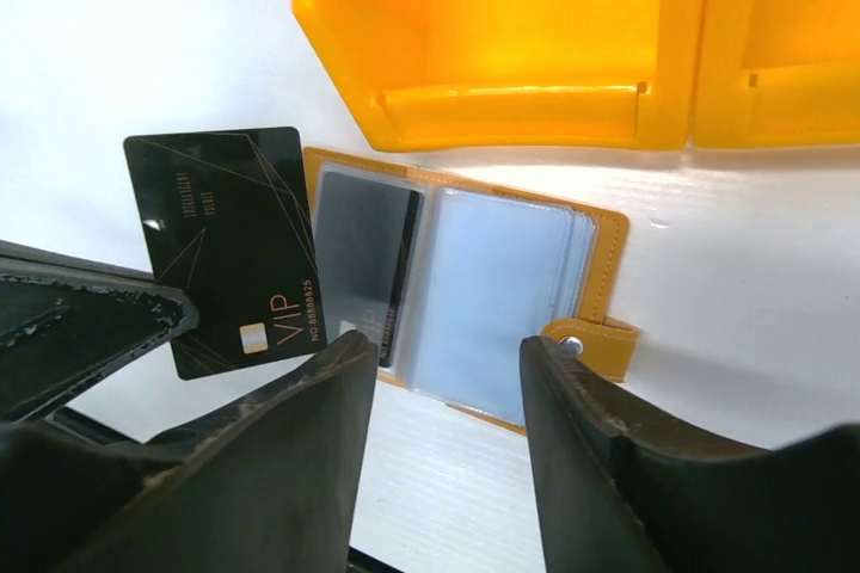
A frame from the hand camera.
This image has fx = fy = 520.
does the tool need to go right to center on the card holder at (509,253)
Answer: Yes.
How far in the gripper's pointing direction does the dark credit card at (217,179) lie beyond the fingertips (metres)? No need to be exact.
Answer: Approx. 0.06 metres.
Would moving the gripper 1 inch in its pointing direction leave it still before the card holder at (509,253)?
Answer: Yes.
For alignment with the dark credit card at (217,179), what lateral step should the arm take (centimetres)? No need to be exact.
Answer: My estimate is 8 centimetres to the left.
